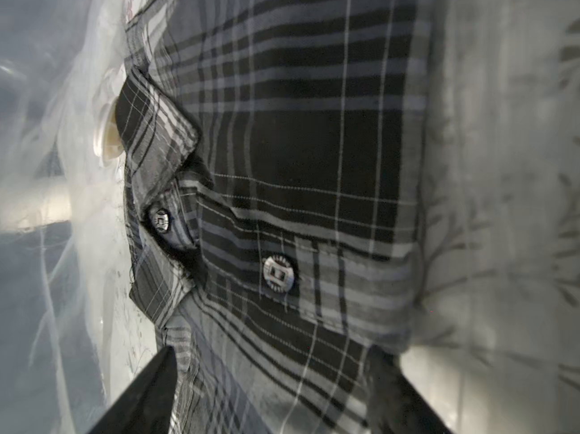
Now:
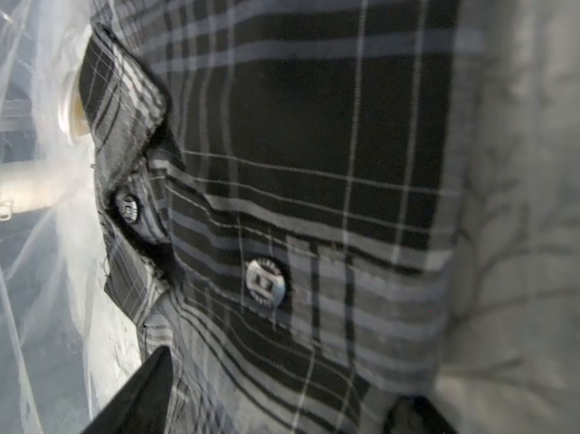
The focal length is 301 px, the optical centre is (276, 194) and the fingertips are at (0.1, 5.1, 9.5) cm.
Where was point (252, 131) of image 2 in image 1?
[267, 160]
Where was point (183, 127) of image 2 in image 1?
[212, 155]
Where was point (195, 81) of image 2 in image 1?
[222, 121]
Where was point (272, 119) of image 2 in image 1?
[281, 151]
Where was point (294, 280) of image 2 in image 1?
[300, 270]
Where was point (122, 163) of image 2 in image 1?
[158, 182]
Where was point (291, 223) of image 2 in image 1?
[298, 227]
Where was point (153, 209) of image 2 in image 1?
[182, 220]
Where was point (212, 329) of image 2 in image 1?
[231, 319]
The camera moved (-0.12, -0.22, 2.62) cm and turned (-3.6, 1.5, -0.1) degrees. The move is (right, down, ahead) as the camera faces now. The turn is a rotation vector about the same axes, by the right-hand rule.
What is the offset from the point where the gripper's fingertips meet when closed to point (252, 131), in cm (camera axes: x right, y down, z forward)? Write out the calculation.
Match in image 1: (267, 160)
Lens distortion: small, but non-square pixels can throw off triangulation
Depth by eye ≈ 8.3 cm
Right of the camera = (x - centre x) × depth / focal length = (252 - 276) × 8.3 / 301 = -0.7 cm
Down from the camera = (y - centre y) × depth / focal length = (131 - 194) × 8.3 / 301 = -1.7 cm
From the fingertips = (right, down, depth) - fingertips = (-0.7, -1.7, 8.3) - (0.1, 5.1, 9.5) = (-0.8, -6.8, -1.2) cm
If I closed now, would that point be between the fingertips? no
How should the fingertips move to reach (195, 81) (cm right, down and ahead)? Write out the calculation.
Match in image 1: (222, 121)
Lens distortion: small
With the camera's turn undone = (222, 121) rotated by (3.6, -1.5, 0.1) degrees = (213, 100)
Disparity in y = 100 - 81 = 19 px
Pixels from centre = 100 - 194 = -94 px
Depth = (focal length × move down - pixels from centre × move ahead) / disparity = (301 × (-0.22) - (-94) × 2.62) / 19 = (-66.22 - (-246.28)) / 19 = 180.06 / 19 = 9.5 cm
Right of the camera ≈ -2.5 cm
Down from the camera ≈ -3.3 cm
From the fingertips = (right, down, depth) - fingertips = (-2.5, -3.3, 9.5) - (0.1, 5.1, 9.5) = (-2.6, -8.4, 0.0) cm
If I closed now, would that point be between the fingertips? no
